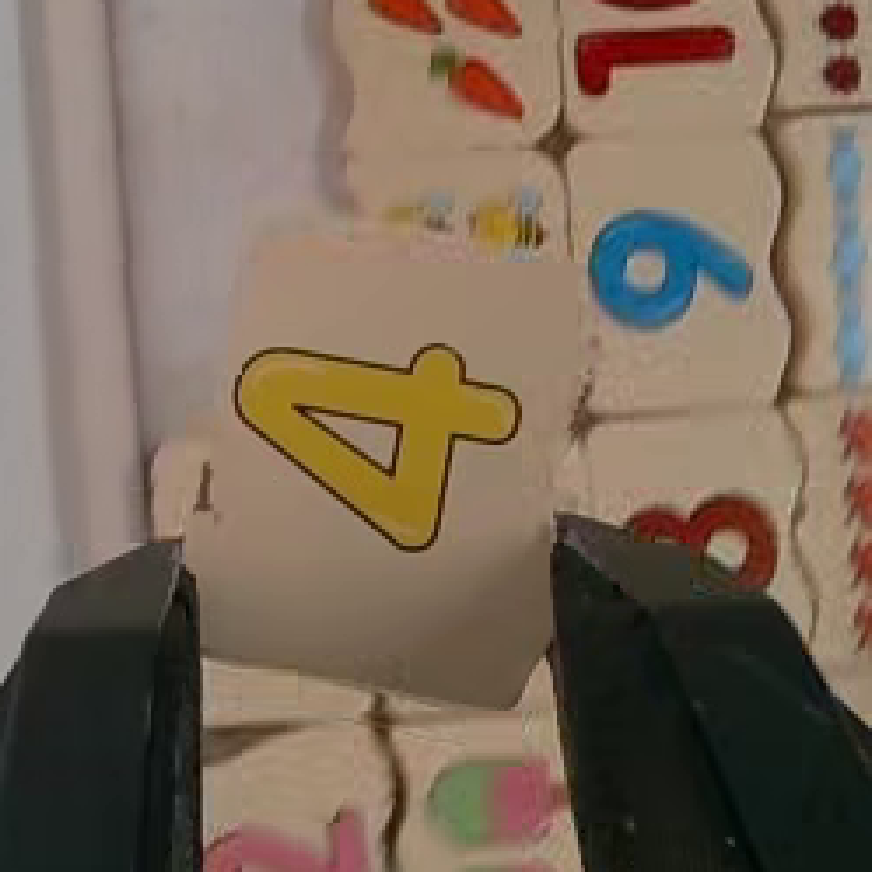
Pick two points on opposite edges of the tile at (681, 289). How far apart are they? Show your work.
True size ~ 3.4 cm
Opposite edges: (670, 142), (690, 408)
Apparent size = sqrt((690 - 670)**2 + (408 - 142)**2) = 267 px
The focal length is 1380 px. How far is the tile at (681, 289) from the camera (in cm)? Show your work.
Distance from the camera = focal length * true size / apparent size = 1380 * 3.4 / 267 = 17.6 cm
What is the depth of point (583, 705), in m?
0.09
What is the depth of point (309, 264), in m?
0.10
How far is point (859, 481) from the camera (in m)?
0.18
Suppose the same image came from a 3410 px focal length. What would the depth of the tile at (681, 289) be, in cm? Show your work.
Distance from the camera = focal length * true size / apparent size = 3410 * 3.4 / 267 = 43.4 cm
